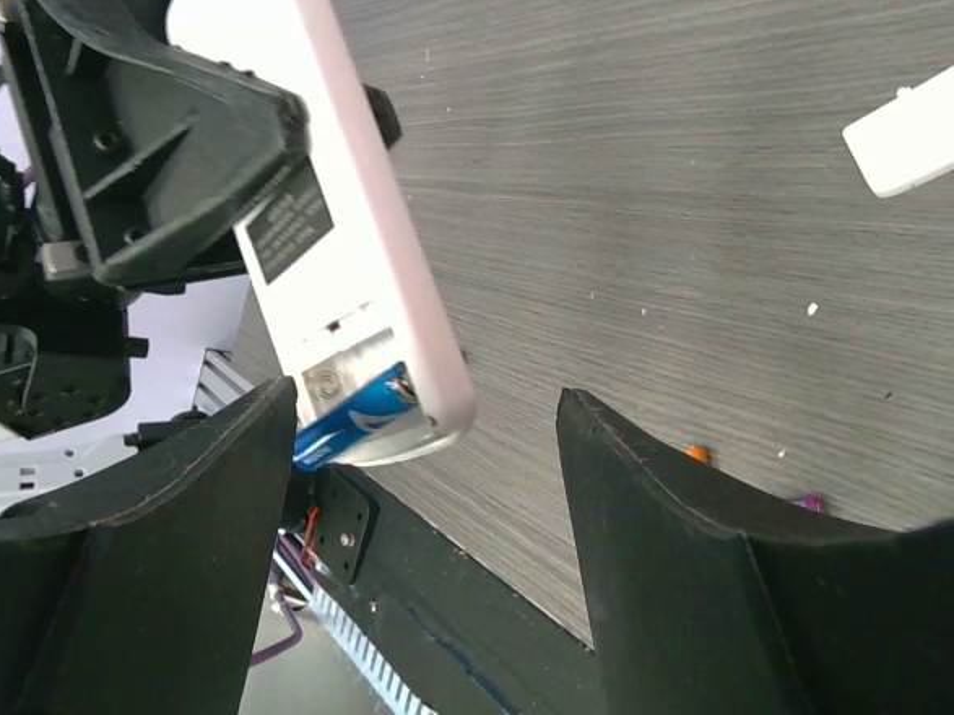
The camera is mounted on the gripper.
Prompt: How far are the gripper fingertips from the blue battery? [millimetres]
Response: 17mm.

